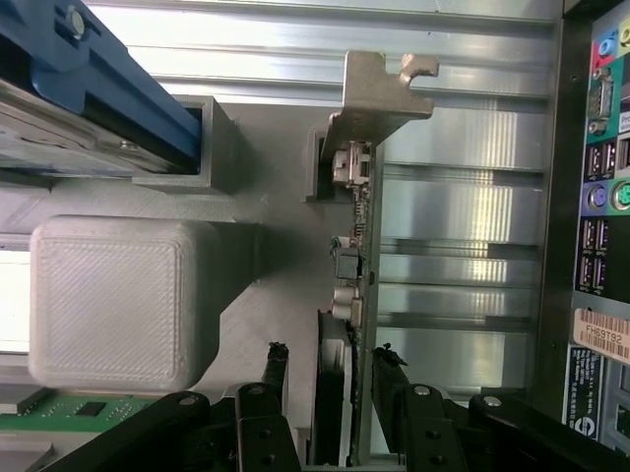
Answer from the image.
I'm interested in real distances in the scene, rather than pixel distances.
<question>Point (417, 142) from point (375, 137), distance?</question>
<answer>About 105 millimeters</answer>
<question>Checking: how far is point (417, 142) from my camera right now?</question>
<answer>About 207 millimeters</answer>
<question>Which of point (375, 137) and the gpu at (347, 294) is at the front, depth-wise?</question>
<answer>Point (375, 137)</answer>
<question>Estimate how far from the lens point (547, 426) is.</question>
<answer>About 86 millimeters</answer>
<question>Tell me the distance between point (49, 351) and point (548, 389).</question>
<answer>About 219 millimeters</answer>
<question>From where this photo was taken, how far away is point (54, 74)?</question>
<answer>About 73 millimeters</answer>
